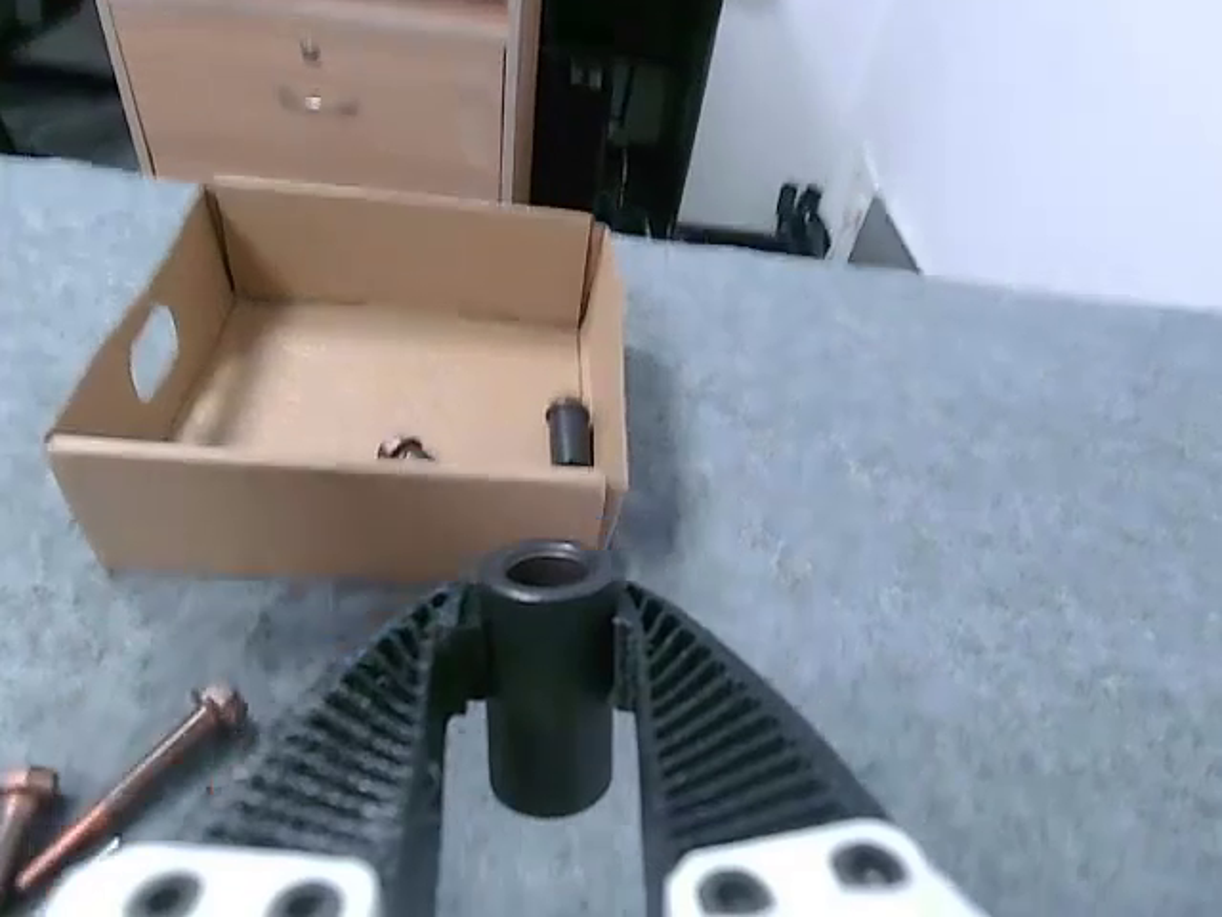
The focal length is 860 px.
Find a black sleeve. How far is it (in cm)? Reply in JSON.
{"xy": [548, 673], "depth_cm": 12.2}
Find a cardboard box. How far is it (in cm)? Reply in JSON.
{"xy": [289, 512], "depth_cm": 30.0}
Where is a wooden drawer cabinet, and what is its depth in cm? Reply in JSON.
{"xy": [308, 86], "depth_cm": 109.8}
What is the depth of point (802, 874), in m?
0.076
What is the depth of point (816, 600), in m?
0.324
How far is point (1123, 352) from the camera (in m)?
0.428
